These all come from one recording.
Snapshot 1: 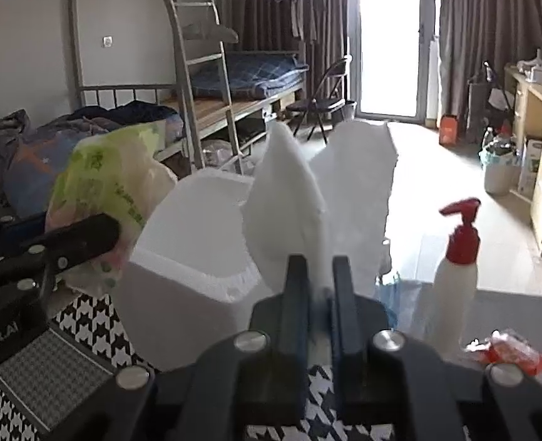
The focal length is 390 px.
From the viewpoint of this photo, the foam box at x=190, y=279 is 27.4 cm away.
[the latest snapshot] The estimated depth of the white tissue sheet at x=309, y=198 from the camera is 13.6 cm.
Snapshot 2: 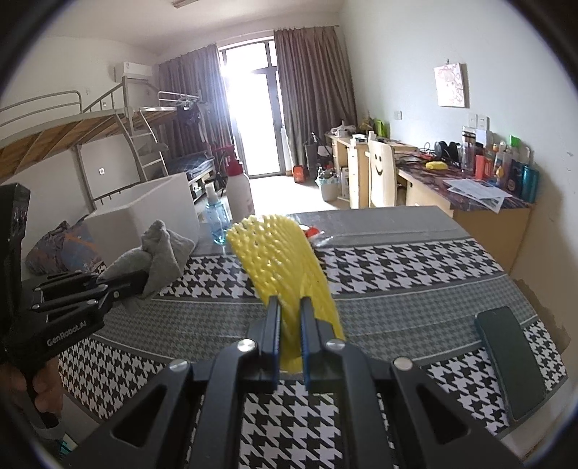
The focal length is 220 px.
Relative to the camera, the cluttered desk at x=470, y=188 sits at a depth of 60.6 cm.
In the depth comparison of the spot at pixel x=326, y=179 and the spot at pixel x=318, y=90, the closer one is the spot at pixel x=326, y=179.
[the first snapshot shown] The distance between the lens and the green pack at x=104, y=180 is 17.4 cm.
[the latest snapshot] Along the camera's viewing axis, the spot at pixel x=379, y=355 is 20.7 cm out.
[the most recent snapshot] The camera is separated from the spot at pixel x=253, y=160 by 379.4 cm.
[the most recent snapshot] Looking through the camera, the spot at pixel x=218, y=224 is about 44.6 cm away.
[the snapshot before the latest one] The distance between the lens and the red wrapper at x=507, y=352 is 33.1 cm.
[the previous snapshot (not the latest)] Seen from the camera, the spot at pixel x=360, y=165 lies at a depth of 16.2 cm.
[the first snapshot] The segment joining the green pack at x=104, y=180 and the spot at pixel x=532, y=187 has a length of 257.6 cm.
